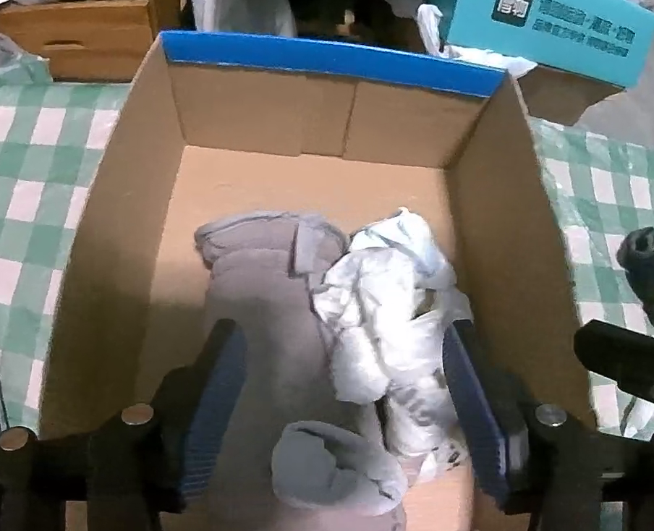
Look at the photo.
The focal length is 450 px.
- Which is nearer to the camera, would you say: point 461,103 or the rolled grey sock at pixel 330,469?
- The rolled grey sock at pixel 330,469.
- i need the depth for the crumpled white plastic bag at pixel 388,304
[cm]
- 21.5cm from the camera.
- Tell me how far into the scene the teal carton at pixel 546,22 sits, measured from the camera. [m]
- That's 0.462m.
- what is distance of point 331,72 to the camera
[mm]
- Depth: 256mm.
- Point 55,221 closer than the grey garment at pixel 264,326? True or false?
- false
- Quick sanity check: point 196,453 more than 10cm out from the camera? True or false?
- false
